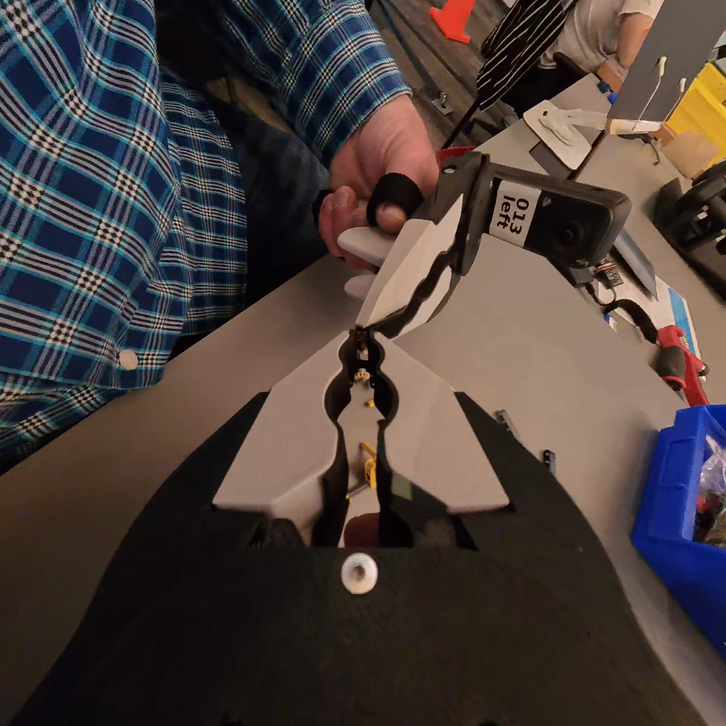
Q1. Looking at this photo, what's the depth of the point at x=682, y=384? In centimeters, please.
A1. It's about 45.8 centimeters away.

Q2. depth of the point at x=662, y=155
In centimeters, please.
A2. Somewhere near 102.4 centimeters.

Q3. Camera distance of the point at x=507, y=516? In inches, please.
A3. Roughly 2.4 inches from the viewpoint.

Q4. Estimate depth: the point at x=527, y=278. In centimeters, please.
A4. It's roughly 41.1 centimeters from the lens.

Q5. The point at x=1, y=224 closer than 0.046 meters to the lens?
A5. no

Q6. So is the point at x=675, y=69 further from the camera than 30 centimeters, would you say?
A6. yes

